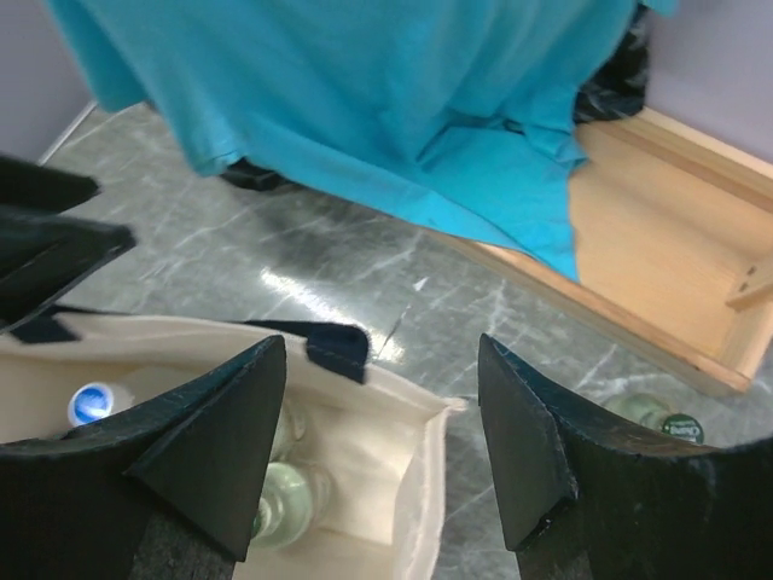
To line up with the green cap at (680, 425), the gripper must shift right.
The axial distance from the jaws to the green cap at (680, 425) is 53 mm.
